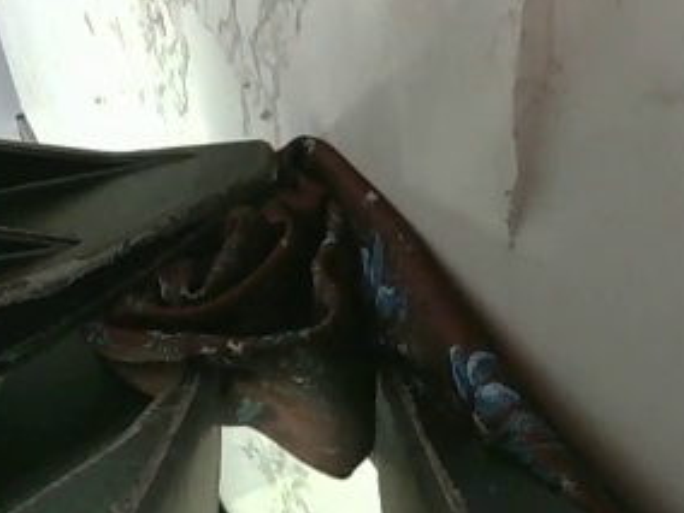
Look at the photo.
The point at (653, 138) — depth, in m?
0.09
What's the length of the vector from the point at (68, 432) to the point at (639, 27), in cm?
12
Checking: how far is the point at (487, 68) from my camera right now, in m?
0.11
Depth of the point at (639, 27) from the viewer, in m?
0.08
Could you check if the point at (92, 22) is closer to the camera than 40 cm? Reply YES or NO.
YES.
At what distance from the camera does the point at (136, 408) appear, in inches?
6
